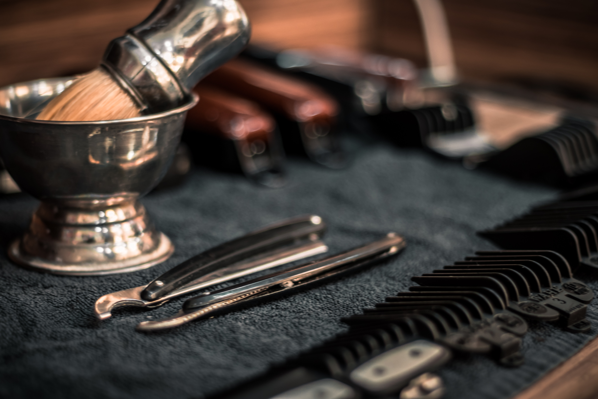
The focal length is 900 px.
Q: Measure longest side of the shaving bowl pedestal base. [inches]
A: I'd say 2.9 in.
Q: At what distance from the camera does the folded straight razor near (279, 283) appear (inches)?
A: About 15.6 in from the camera.
